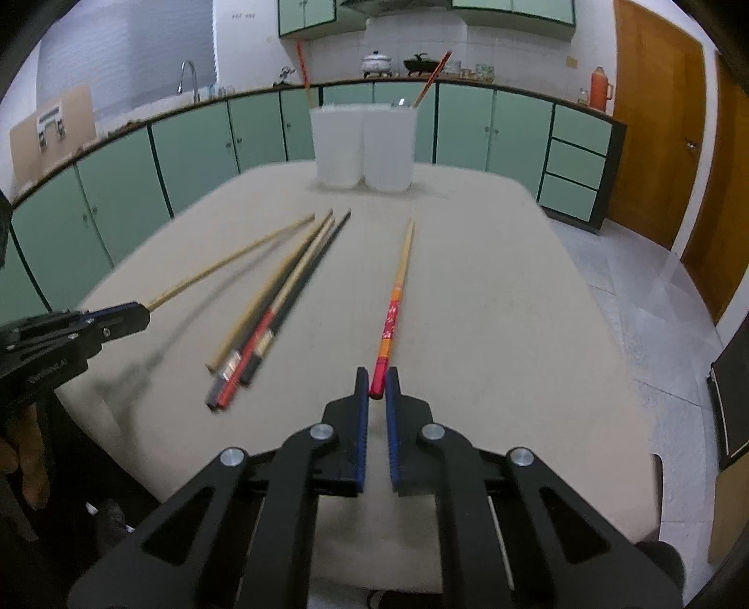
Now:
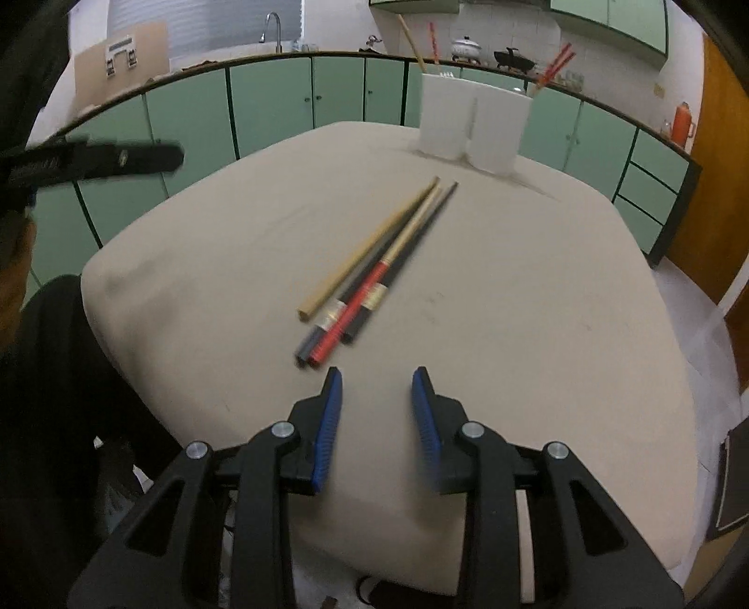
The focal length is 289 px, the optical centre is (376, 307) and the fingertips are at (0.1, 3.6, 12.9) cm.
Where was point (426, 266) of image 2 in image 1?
[309, 305]
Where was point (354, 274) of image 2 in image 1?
[247, 325]
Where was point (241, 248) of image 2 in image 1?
[160, 318]
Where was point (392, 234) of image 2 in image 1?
[280, 281]
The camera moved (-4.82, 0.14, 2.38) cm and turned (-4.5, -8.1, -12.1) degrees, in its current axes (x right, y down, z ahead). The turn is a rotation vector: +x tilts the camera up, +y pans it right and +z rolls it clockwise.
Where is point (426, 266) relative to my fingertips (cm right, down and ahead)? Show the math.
In image 1: (309, 305)
Lens distortion: small
Corrected for the turn = (309, 305) rotated by (4.5, 8.1, 12.1) degrees = (355, 273)
Disparity in x = 355 − 426 = -71 px
Pixels from centre = 355 − 376 = -21 px
Depth = (focal length × move right − pixels from centre × move ahead) ÷ disparity = (289 × (-4.82) − (-21) × 2.38) ÷ (-71) = (-1392.98 − (-49.98)) ÷ (-71) = -1343 ÷ (-71) = 18.9 cm
Right of the camera = (x − centre x) × depth ÷ focal length = (426 − 376) × 18.9 ÷ 289 = 3.3 cm
Down from the camera = (y − centre y) × depth ÷ focal length = (266 − 307) × 18.9 ÷ 289 = -2.7 cm
Offset = (right, down, depth) − fingertips = (3.3, -2.7, 18.9) − (0.1, 3.6, 12.9) = (3.2, -6.3, 6.0) cm
Between the fingers? no
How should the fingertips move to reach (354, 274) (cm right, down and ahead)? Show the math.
In image 1: (247, 325)
Lens distortion: too large to triangulate
Depth ≈ 18.2 cm
Right of the camera = (x − centre x) × depth ÷ focal length = (354 − 376) × 18.2 ÷ 289 = -1.4 cm
Down from the camera = (y − centre y) × depth ÷ focal length = (274 − 307) × 18.2 ÷ 289 = -2.1 cm
Offset = (right, down, depth) − fingertips = (-1.4, -2.1, 18.2) − (0.1, 3.6, 12.9) = (-1.5, -5.7, 5.3) cm
Between the fingers? no
